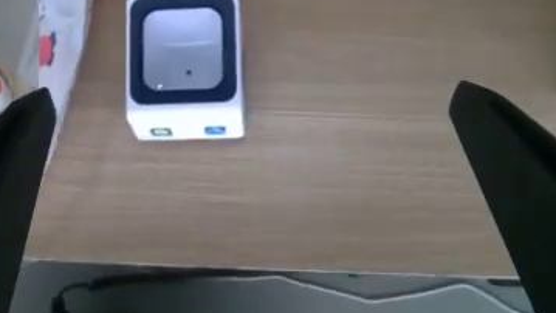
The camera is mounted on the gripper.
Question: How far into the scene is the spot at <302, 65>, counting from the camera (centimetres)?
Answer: 46.5 centimetres

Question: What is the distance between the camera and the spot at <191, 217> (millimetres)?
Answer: 428 millimetres

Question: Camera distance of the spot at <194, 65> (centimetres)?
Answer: 39.6 centimetres

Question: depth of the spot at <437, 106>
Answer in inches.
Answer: 18.3 inches

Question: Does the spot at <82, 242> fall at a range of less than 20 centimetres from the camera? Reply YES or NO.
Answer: NO

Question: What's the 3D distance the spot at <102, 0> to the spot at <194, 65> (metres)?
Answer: 0.149 metres

